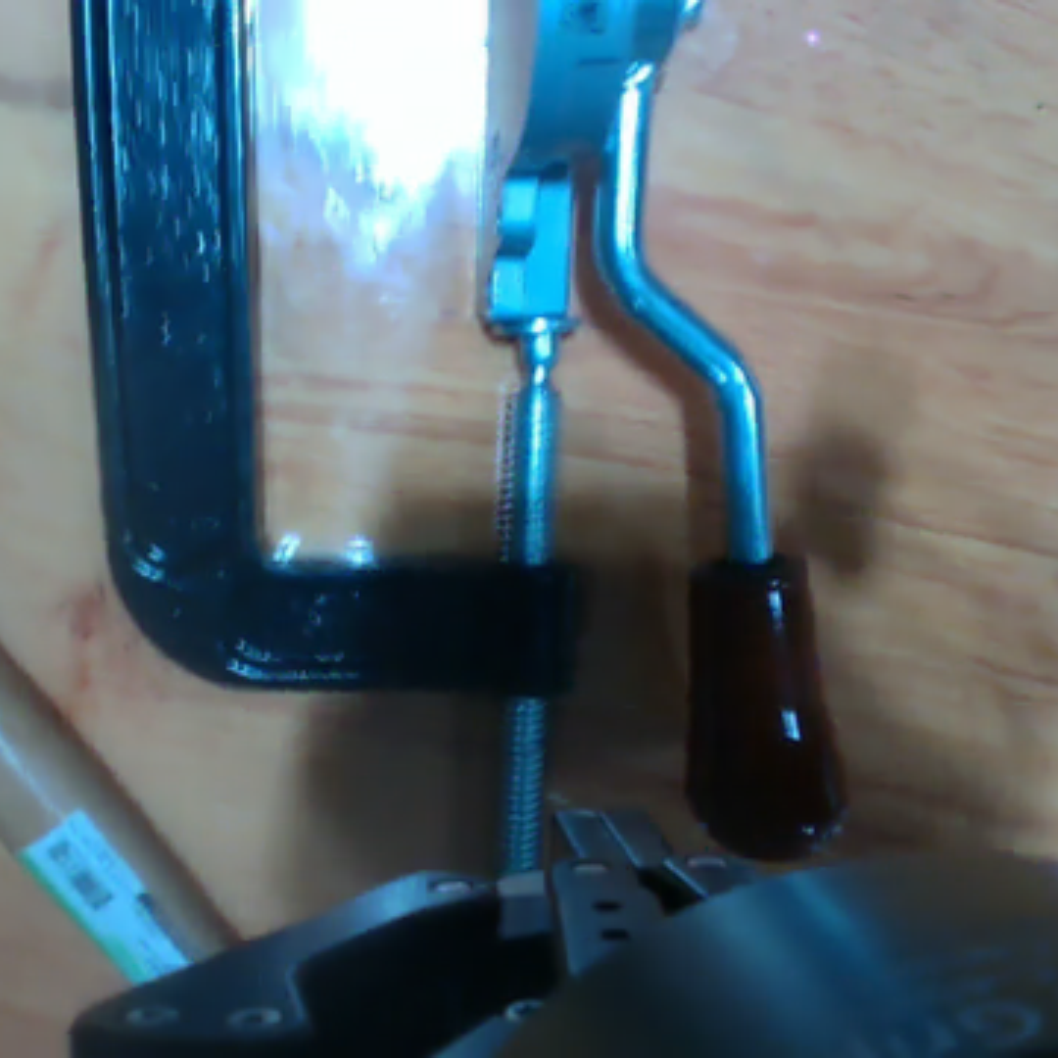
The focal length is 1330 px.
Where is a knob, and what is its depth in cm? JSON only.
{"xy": [762, 745], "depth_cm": 33.9}
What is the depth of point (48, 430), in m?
0.386
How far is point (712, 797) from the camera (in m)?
0.348
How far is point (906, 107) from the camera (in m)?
0.366
